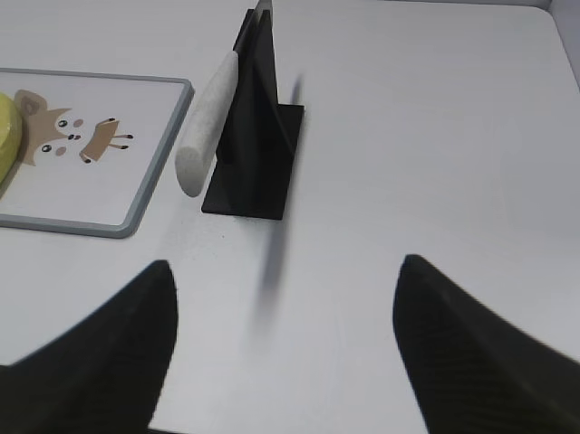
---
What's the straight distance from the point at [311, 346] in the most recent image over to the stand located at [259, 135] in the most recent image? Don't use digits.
one hundred ninety-three millimetres
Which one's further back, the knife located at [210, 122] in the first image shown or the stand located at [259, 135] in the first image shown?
the stand
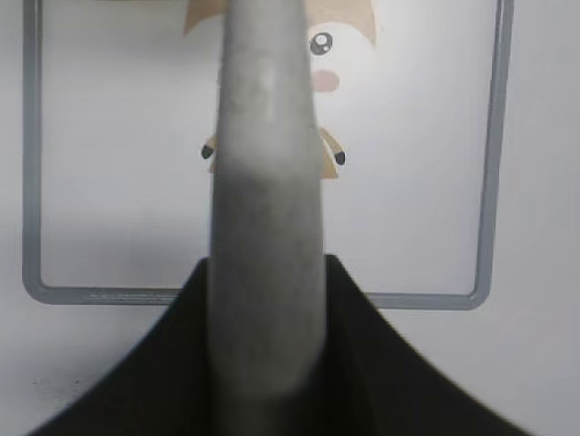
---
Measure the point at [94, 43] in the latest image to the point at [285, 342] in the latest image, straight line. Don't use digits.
two hundred nine millimetres
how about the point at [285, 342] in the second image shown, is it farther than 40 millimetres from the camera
yes
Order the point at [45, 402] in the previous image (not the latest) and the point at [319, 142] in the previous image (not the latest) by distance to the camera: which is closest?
the point at [45, 402] in the previous image (not the latest)
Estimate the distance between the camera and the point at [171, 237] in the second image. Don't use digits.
two hundred sixty-nine millimetres
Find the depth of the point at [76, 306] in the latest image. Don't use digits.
two hundred seventy-six millimetres
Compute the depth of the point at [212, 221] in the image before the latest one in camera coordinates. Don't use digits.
four hundred nineteen millimetres
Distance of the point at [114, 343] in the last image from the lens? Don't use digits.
two hundred eighty-one millimetres
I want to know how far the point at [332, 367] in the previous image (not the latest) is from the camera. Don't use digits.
three hundred thirty-four millimetres
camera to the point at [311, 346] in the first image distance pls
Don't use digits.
three hundred forty-three millimetres
